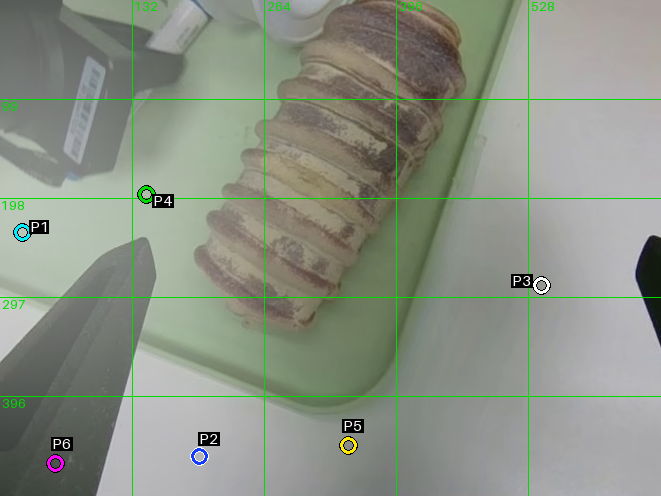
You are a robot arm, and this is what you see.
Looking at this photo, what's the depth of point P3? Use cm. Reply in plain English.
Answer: It's 26.4 centimeters away.
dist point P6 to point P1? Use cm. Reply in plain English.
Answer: roughly 28.5 centimeters
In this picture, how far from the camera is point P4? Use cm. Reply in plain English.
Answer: It's roughly 31.8 centimeters from the lens.
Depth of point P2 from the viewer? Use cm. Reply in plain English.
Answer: 27.9 centimeters, roughly.
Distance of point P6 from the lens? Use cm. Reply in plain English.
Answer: Maybe 7.6 centimeters.
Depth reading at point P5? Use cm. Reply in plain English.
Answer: Point P5 sits about 26.5 centimeters away.
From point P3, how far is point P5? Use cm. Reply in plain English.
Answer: About 10.6 centimeters, straight-line.
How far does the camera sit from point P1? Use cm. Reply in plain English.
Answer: About 33.0 centimeters from the camera.
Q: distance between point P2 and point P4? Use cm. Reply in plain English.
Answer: Around 13.0 centimeters, point to point.
